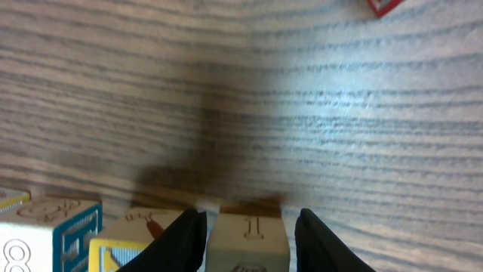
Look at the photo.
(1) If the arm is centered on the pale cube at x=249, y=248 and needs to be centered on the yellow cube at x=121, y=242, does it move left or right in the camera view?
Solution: Left.
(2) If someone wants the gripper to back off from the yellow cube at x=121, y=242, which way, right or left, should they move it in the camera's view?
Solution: Right.
